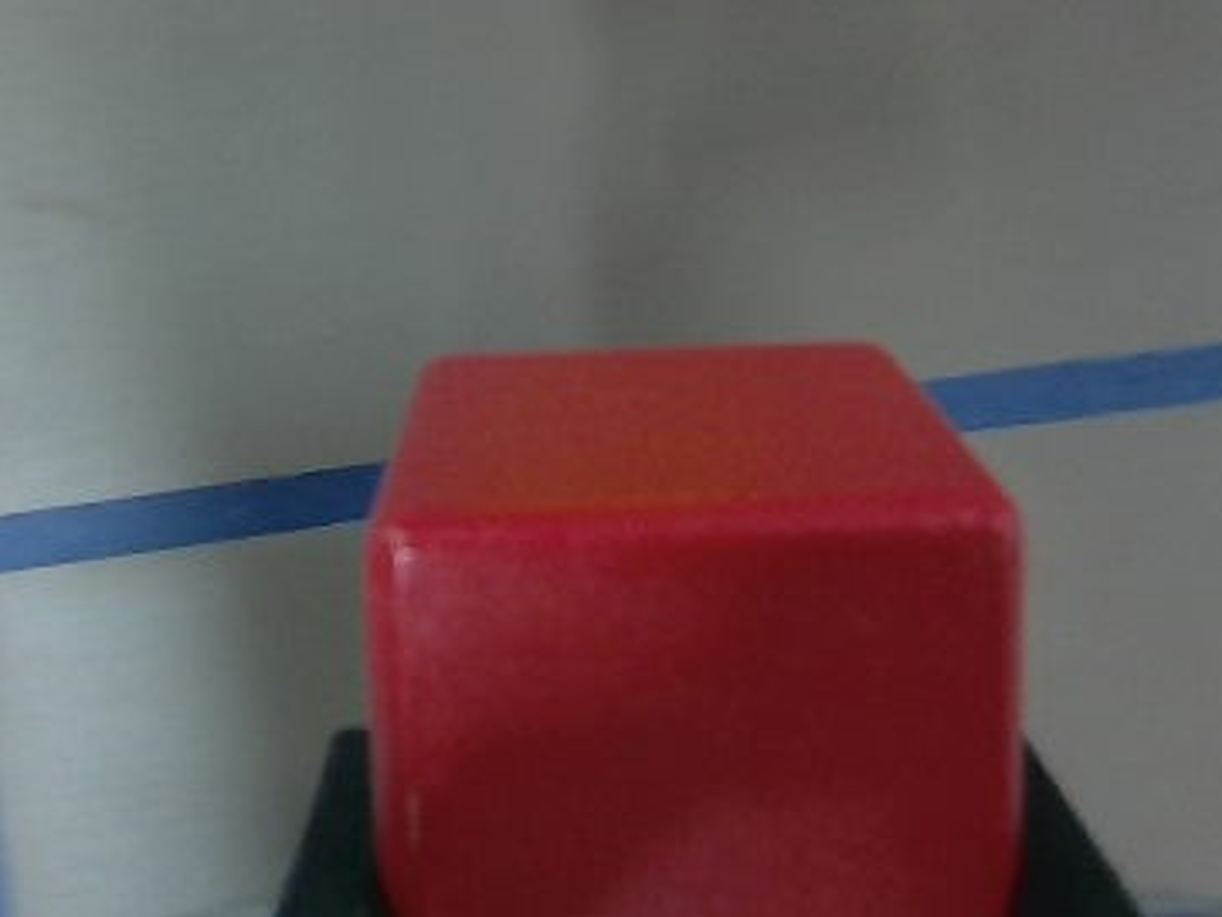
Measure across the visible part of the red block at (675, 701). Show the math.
Real size ~ 4.8 cm
Opposite edges: (375, 701), (1016, 701)
Apparent size = 1016 - 375 = 641 px
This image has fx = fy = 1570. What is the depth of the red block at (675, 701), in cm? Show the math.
Depth = focal length * real size / apparent size = 1570 * 4.8 / 641 = 11.8 cm
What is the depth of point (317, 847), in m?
0.132
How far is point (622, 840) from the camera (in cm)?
11.9
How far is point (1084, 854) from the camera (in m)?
0.127
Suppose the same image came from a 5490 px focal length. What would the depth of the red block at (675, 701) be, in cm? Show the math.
Depth = focal length * real size / apparent size = 5490 * 4.8 / 641 = 41.1 cm
